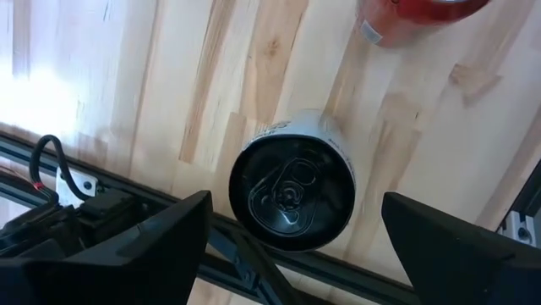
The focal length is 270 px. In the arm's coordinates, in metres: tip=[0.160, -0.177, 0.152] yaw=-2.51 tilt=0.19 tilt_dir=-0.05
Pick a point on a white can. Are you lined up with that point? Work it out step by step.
White can: pixel (292, 194)
Going straight down, the gripper lands at: (299, 195)
Gap right in the image ~ -0.004 m
Gap up in the image ~ 0.000 m
Image right, in the arm's axes = (cos(yaw), sin(yaw)) = (cos(-2.51), sin(-2.51)) = (-0.807, -0.590)
Image up, in the arm's axes = (-sin(yaw), cos(yaw)) = (0.590, -0.807)
Move = gap right * image right + gap up * image up = -0.004 * (-0.807, -0.590) + 0.000 * (0.590, -0.807) = (0.003, 0.002) m
Target = tip + move = (0.160, -0.177) + (0.003, 0.002) = (0.163, -0.175) m
Length of the move = sqrt(0.003**2 + 0.002**2) = 0.004 m
Lined up (within 0.02 m)? 0.004 < 0.02, so yes
